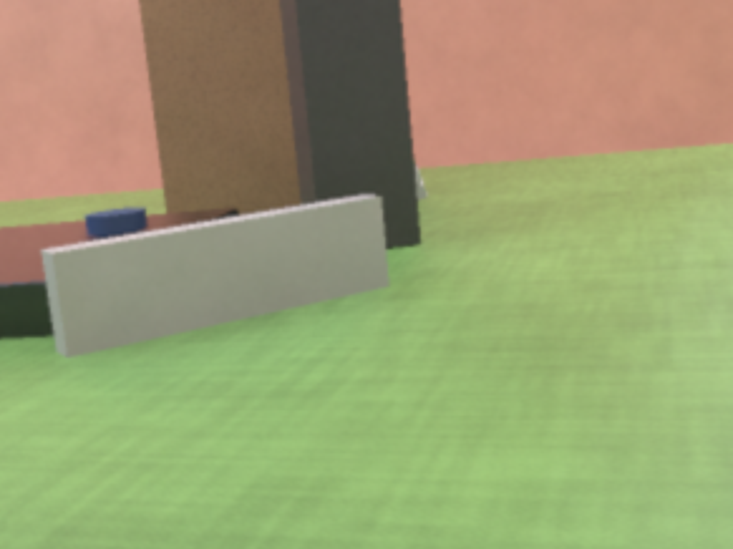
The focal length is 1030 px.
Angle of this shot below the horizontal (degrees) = 11 degrees
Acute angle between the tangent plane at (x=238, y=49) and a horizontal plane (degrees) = 90 degrees
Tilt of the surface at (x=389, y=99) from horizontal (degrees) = 90 degrees
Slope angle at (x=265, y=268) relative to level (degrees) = 90 degrees
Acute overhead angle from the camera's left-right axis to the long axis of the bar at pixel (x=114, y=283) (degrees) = 33 degrees
